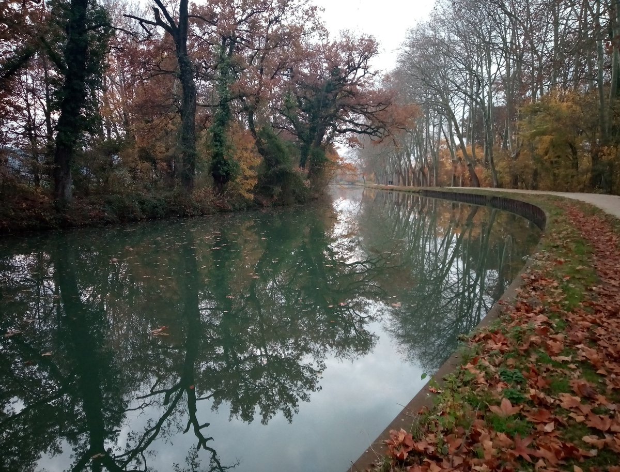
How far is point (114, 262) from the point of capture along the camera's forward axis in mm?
9414

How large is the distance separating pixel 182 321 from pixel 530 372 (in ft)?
15.0

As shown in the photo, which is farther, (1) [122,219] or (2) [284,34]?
(2) [284,34]

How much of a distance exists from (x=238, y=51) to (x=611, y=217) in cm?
1874

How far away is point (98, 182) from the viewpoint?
17.0m

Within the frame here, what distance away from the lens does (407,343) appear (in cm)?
524

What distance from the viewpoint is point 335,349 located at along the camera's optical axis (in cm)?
512

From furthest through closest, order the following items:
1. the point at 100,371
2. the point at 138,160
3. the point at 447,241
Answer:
the point at 138,160, the point at 447,241, the point at 100,371

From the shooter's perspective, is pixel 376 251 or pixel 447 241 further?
pixel 447 241

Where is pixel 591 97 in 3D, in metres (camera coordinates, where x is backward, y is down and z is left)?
(-20.92, -7.29, -14.84)

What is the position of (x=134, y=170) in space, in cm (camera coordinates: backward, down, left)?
(-1936, -320, 855)

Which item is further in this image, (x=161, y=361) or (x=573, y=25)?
(x=573, y=25)

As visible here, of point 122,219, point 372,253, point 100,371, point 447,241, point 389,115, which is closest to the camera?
point 100,371

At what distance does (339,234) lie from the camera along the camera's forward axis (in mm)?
15055

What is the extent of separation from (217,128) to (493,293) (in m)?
16.8

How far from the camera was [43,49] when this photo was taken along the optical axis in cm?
1317

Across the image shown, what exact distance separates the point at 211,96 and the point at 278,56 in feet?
21.3

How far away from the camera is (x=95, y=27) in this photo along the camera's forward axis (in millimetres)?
14531

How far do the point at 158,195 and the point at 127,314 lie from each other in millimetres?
13036

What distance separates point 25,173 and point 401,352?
15.6 metres

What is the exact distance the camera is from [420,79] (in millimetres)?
30359

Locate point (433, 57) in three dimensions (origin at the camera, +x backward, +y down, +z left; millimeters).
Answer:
(-30703, -13817, -9564)

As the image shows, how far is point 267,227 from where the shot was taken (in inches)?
647
